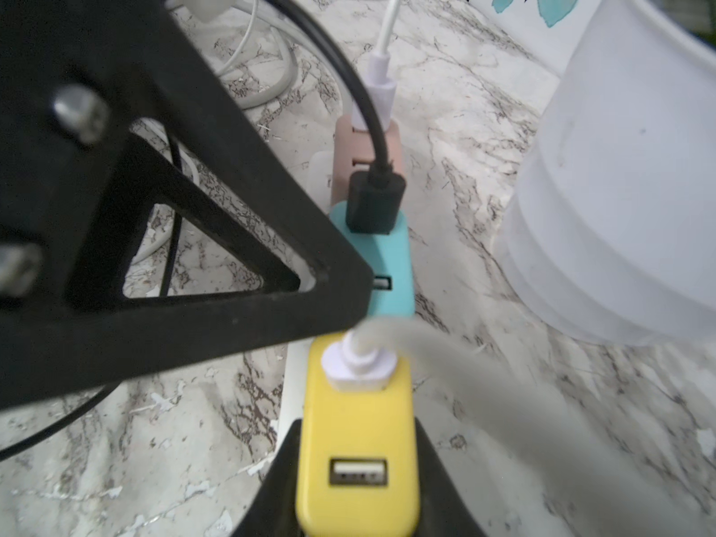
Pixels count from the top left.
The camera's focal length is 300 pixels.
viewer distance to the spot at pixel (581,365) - 15 cm
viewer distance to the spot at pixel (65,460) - 12 cm
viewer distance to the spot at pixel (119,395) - 13 cm
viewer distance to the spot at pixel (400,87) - 26 cm
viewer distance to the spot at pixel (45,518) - 11 cm
